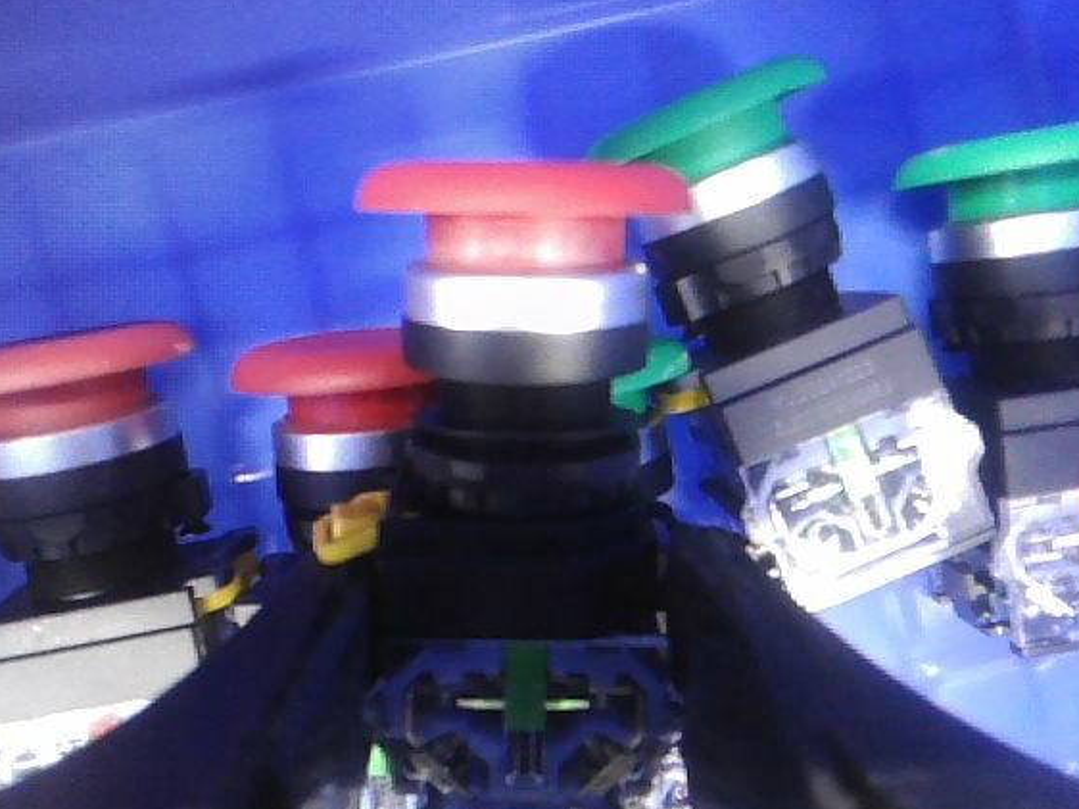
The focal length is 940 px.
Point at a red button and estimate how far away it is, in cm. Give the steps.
Pixel: (41, 385)
Opposite edges: (46, 337), (61, 429)
Size in the image = sqrt((61 - 46)^2 + (429 - 337)^2) = 93 px
Actual size ≈ 1.3 cm
Distance = focal length * actual size / size in the image = 940 * 1.3 / 93 = 13.1 cm
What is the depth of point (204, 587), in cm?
13.9
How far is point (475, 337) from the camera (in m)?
0.105
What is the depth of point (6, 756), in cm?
13.7
